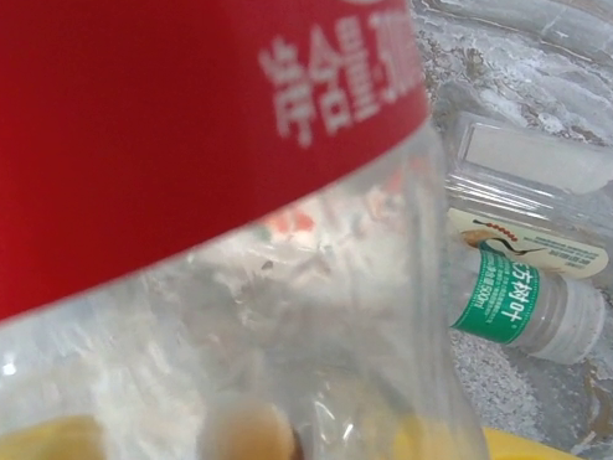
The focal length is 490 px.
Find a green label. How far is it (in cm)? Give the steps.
Position in the image: (498, 313)
Endpoints: (486, 337), (513, 264)
Span in the image = √((513 - 486)² + (337 - 264)²) = 78 px
Real span ≈ 3.6 cm
Depth = focal length × real span / span in the image = 490 × 3.6 / 78 = 22.6 cm
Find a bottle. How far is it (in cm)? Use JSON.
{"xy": [539, 210], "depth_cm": 26.7}
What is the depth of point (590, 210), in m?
0.28
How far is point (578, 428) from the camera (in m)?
0.23
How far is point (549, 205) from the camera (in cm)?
27.4
